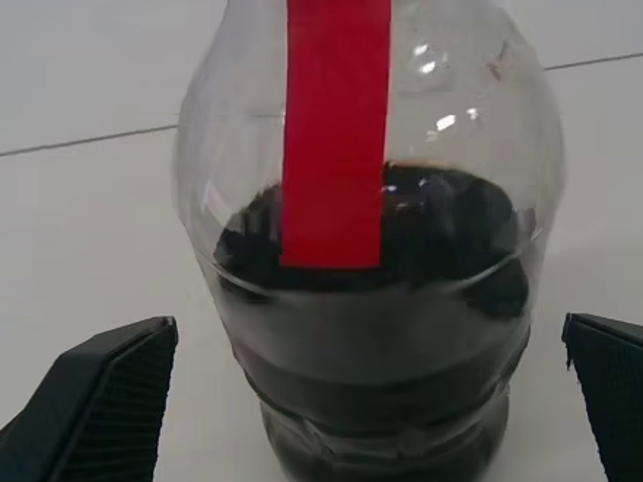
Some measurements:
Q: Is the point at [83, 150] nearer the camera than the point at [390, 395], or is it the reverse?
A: The point at [390, 395] is closer.
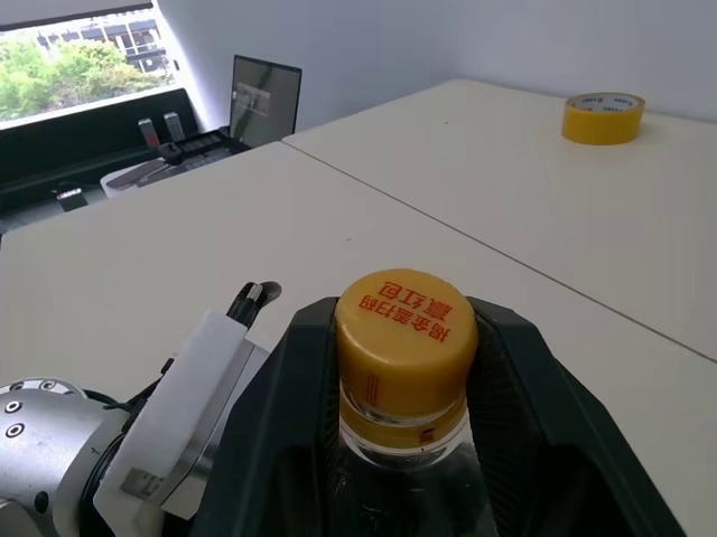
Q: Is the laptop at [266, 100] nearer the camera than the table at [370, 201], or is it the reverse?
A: The table is closer.
